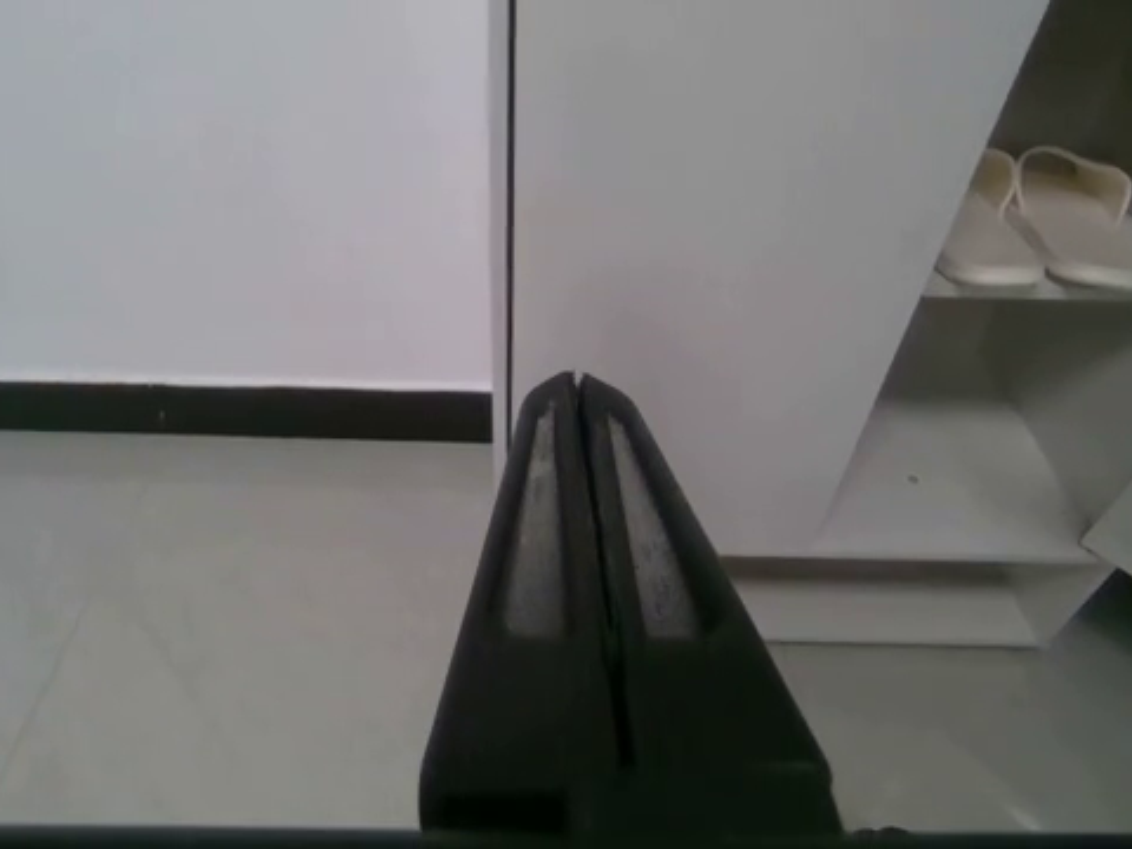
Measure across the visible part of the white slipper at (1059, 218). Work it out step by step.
Physical size ~ 7.6 cm
Edges: (1015, 218), (1121, 218)
Apparent size = 1121 - 1015 = 106 px
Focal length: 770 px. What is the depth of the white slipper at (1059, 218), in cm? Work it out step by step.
Depth = focal length * physical size / apparent size = 770 * 7.6 / 106 = 55.2 cm
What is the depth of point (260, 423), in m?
0.799
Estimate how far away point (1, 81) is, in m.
0.594
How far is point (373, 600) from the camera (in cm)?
69.0
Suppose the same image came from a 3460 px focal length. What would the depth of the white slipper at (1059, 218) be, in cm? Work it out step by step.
Depth = focal length * physical size / apparent size = 3460 * 7.6 / 106 = 248.1 cm
